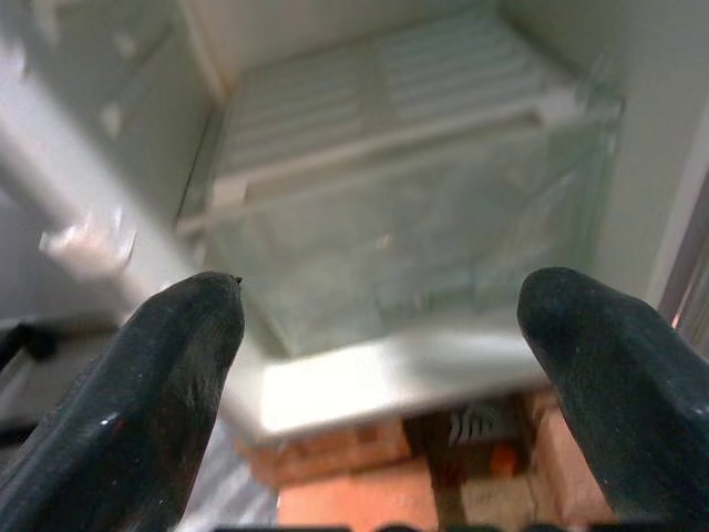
The point at [431, 122] is how far from the camera? Answer in centimeters. Answer in JSON.

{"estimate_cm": 37}

The point at [198, 317] is how far from the camera? Answer in centimeters. Answer in JSON.

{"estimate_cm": 8}

The point at [279, 160] is how far from the camera? Answer in centimeters. Answer in JSON.

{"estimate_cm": 39}

The point at [650, 392] is how far from the camera? Answer in centimeters. Answer in JSON.

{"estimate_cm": 6}

